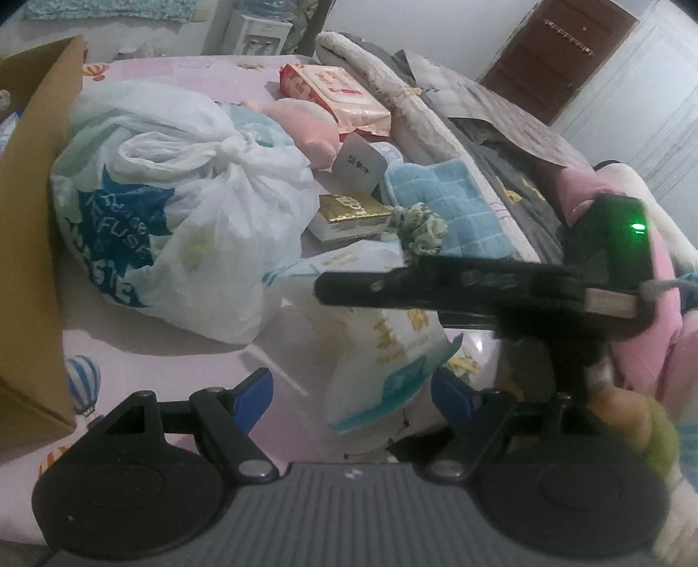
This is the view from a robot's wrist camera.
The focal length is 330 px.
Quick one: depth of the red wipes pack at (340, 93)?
0.41 m
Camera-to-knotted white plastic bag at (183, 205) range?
0.17 m
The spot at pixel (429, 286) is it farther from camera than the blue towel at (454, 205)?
no
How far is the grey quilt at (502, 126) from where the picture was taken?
0.59 m
